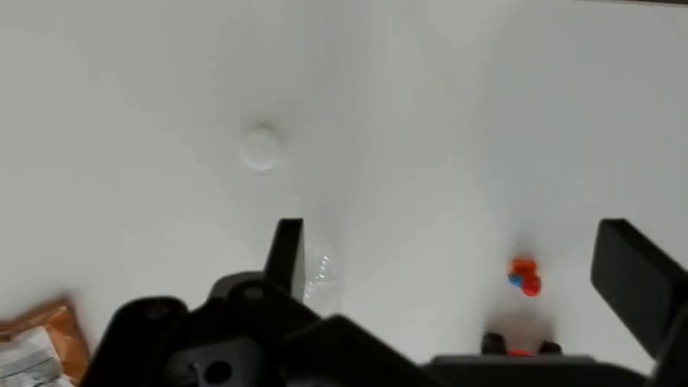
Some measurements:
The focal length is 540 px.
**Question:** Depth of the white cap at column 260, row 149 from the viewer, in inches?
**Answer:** About 15.5 inches.

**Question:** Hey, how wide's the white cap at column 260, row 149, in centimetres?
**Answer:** About 3.1 centimetres.

